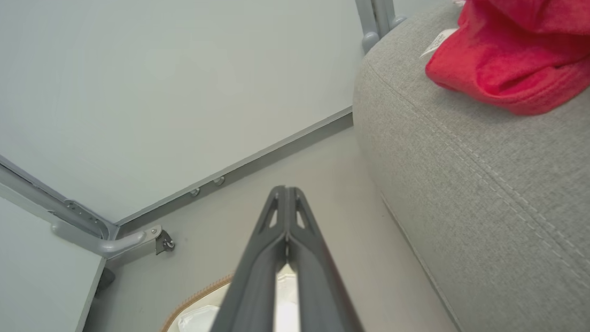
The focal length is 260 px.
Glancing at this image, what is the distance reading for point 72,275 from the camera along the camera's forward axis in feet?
2.087

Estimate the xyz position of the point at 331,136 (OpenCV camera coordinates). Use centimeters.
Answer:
(10.7, -8.7, 79.5)

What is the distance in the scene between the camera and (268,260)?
7.1 cm

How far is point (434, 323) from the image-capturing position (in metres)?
0.411

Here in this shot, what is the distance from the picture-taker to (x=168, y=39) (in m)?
0.537

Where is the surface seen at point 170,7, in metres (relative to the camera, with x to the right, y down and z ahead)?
(-0.245, -0.313, 0.500)

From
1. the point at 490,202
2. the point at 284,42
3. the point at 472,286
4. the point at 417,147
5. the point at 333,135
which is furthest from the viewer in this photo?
the point at 333,135

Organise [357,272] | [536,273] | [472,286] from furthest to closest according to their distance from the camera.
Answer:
1. [357,272]
2. [472,286]
3. [536,273]

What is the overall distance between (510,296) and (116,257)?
3.420 ft

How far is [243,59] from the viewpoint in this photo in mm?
595

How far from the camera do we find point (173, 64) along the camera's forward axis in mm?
570

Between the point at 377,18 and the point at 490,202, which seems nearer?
the point at 490,202

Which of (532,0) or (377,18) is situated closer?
(532,0)

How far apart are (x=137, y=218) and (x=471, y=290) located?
1033 mm

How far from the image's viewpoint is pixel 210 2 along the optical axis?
51.2 cm

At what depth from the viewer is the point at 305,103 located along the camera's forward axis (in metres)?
0.699

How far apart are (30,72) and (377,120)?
70.7 centimetres

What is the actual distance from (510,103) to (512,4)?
0.062 meters

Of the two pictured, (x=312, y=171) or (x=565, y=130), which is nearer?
(x=565, y=130)

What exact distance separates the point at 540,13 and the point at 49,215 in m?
0.971

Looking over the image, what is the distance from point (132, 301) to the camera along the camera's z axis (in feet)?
2.276

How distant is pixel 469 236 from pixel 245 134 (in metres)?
0.602

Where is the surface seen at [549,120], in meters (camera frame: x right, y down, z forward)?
(0.168, -0.030, 0.179)
